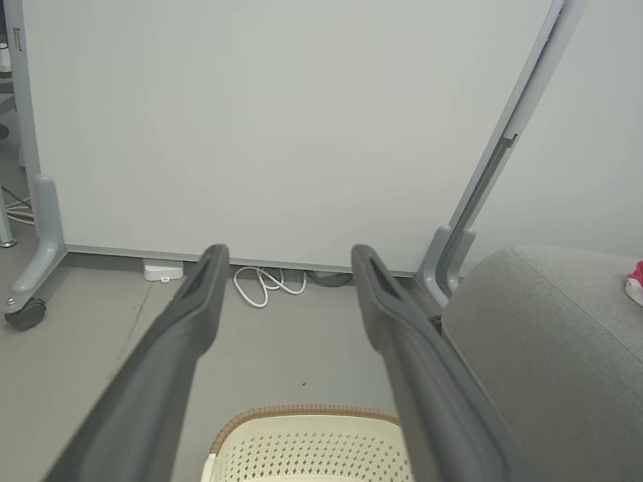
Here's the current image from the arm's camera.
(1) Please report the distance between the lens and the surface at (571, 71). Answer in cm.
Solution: Estimated at 72.1cm.
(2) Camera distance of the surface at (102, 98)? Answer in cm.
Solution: 56.5cm or so.
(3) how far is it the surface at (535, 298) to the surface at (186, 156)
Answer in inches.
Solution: Somewhere around 27.0in.
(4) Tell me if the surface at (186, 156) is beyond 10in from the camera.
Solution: yes
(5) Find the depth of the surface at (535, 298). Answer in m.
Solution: 0.533m from the camera.
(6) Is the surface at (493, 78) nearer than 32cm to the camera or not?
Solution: no
